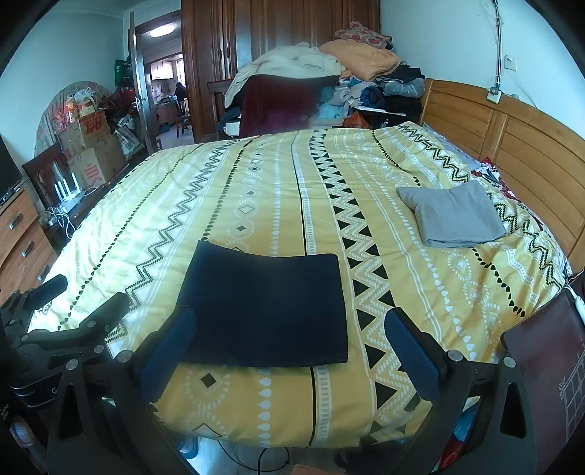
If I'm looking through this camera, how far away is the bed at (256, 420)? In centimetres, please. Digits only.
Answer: 26
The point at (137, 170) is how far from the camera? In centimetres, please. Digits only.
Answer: 101
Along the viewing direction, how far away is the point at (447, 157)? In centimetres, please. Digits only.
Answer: 75
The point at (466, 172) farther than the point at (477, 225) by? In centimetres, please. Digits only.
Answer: 14
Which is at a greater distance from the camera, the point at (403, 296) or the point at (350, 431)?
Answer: point at (403, 296)
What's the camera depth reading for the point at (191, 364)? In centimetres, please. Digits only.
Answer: 31
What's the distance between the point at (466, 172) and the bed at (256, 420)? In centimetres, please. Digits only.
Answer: 102
